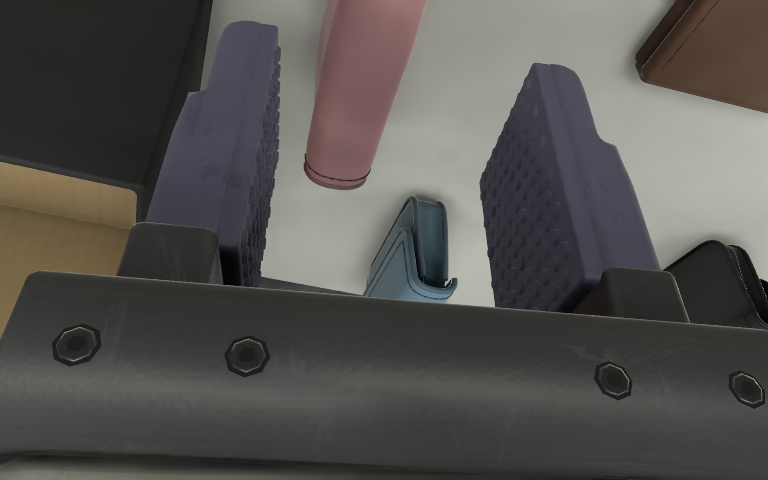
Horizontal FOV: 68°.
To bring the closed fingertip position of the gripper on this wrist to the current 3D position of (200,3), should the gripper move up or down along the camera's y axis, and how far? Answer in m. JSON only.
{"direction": "up", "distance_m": 0.051}

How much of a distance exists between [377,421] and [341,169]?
15.3cm

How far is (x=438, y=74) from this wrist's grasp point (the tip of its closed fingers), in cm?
13.9

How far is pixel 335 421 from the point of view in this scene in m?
0.060

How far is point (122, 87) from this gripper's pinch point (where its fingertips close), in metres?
0.083

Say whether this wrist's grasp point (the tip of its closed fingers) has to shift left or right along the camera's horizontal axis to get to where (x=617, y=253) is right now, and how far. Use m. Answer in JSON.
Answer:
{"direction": "right", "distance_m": 0.034}

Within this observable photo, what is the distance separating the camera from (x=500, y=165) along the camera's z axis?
5.11 inches

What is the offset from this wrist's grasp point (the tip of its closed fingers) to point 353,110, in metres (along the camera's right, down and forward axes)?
(-0.012, -0.014, 0.056)

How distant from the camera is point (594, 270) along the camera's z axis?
3.43 inches

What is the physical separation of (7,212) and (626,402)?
13.90 inches

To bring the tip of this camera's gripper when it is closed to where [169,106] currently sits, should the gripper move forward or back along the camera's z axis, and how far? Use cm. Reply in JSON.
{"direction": "forward", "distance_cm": 3.4}

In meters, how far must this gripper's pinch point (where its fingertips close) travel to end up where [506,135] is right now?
0.026

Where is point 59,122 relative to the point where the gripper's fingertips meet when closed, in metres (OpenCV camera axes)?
(-0.085, -0.002, 0.017)

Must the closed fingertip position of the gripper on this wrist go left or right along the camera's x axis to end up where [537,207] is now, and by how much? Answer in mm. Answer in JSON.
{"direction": "right", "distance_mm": 26}

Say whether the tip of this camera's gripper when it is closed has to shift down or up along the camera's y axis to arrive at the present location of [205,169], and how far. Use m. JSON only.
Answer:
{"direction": "down", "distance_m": 0.018}

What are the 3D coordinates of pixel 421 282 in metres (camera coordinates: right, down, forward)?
(0.018, 0.021, 0.279)

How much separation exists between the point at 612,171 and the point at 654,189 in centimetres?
25.1

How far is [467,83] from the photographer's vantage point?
10.31 inches

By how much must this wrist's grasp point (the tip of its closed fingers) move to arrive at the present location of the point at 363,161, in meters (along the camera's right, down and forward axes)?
(-0.009, 0.000, 0.078)

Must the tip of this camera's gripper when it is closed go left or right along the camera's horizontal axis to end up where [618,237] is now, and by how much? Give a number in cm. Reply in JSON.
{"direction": "right", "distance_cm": 3.5}
